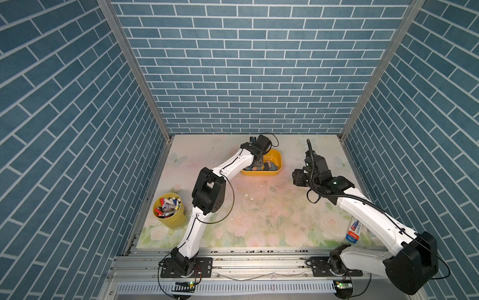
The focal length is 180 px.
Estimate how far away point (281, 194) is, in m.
0.968
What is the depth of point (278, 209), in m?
0.919
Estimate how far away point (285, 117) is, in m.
1.148
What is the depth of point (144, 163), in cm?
99.3
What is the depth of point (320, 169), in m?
0.608
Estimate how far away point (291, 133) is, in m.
1.249
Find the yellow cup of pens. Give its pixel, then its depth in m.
(168, 208), 0.806 m
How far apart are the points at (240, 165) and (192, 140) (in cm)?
66.5
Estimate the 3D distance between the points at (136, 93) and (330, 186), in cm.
99.0
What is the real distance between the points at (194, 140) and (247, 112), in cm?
40.0
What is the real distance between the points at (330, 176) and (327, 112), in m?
0.630
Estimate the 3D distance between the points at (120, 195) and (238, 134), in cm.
72.2
